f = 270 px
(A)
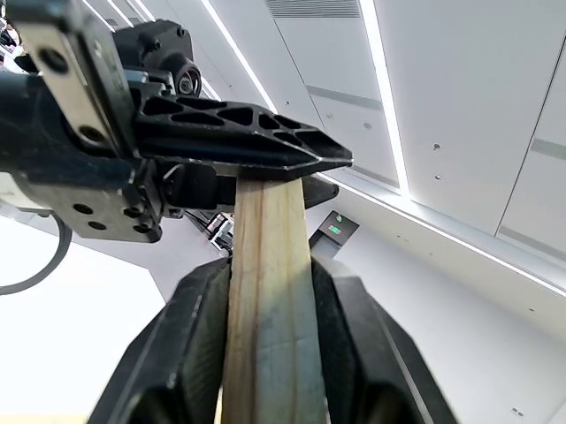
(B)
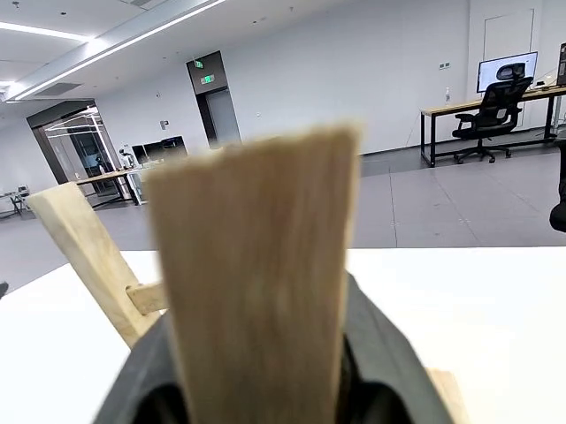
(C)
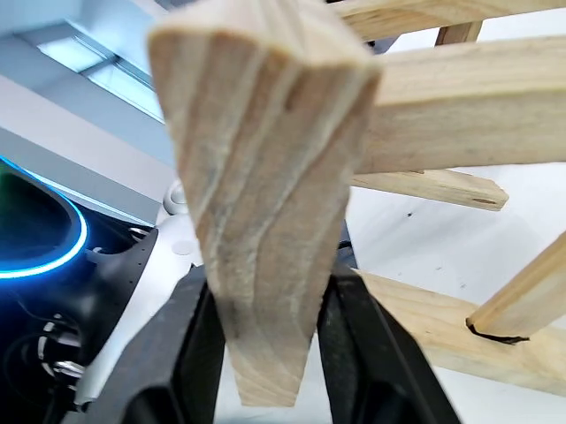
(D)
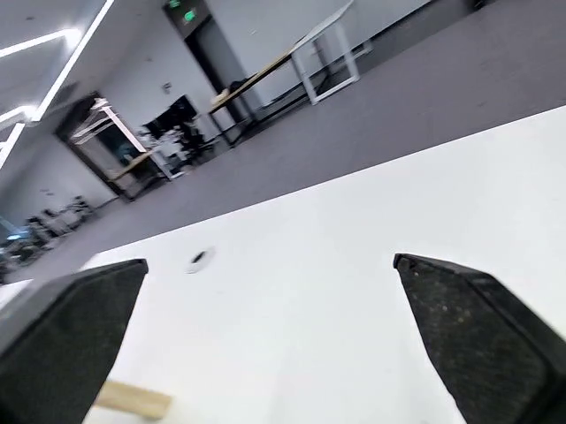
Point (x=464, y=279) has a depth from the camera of 6.5 cm.
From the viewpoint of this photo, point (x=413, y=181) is 31.4 cm away.
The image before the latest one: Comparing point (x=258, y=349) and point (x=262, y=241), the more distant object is point (x=258, y=349).
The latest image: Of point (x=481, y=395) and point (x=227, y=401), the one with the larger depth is point (x=227, y=401).
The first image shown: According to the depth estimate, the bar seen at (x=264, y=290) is 8.5 cm from the camera.
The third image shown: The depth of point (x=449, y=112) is 5.9 cm.
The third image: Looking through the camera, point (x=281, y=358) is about 8.9 cm away.
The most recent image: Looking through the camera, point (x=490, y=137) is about 29.8 cm away.
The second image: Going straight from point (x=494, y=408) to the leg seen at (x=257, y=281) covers 28.1 cm.
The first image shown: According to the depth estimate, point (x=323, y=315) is 7.6 cm from the camera.
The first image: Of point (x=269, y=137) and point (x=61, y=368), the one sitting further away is point (x=61, y=368).
